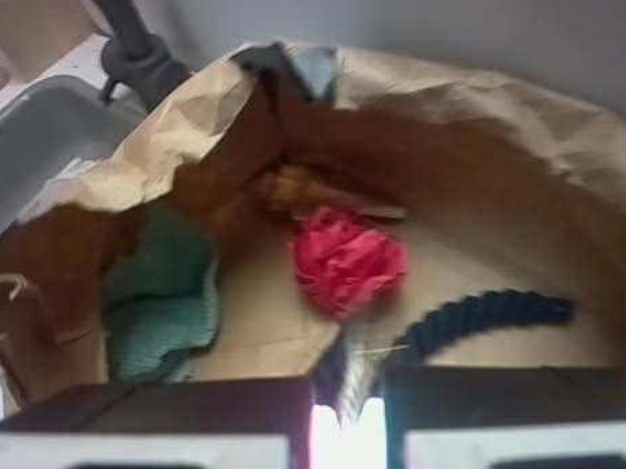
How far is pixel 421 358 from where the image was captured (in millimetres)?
211

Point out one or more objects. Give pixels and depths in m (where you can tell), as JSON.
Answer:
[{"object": "silver keys", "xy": [347, 381]}, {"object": "brown paper bag", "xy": [530, 147], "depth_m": 0.162}, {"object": "grey sink", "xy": [12, 174], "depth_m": 0.376}]

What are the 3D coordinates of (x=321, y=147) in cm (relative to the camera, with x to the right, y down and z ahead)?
(0.5, -4.7, 24.2)

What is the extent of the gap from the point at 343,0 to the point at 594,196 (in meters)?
0.143

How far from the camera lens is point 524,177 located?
0.659 feet

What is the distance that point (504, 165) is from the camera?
0.658ft

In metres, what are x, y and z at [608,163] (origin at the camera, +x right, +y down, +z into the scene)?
(0.098, -0.024, 0.143)

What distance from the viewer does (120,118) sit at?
350 mm

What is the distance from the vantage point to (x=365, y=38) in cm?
22.0

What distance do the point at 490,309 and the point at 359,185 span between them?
0.097m

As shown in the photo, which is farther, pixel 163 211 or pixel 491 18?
pixel 163 211

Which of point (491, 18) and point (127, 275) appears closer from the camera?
point (491, 18)

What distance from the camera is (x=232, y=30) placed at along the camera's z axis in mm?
283

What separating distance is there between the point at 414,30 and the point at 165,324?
0.177m

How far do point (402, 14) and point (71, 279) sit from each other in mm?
176

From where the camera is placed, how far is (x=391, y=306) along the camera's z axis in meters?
0.232

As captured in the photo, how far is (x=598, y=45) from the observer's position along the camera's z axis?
15.1 centimetres

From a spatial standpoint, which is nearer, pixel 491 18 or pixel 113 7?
pixel 491 18
